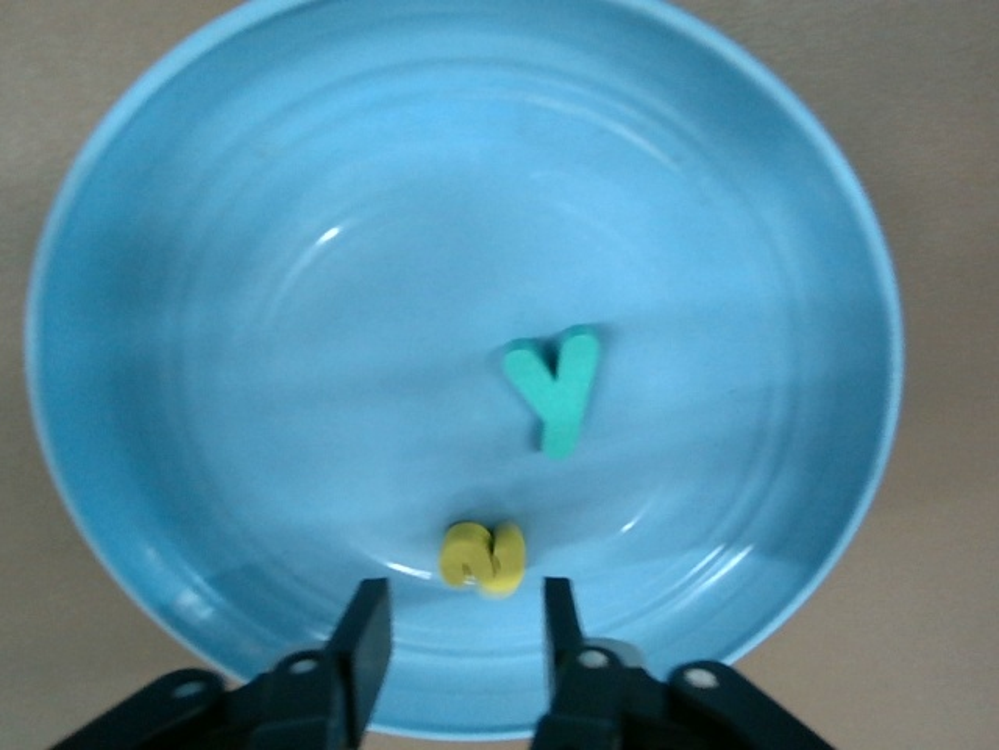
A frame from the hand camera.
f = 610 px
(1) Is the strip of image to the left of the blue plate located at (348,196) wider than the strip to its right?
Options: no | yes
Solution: no
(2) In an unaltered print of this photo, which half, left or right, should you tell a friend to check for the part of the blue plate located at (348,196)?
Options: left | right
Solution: left
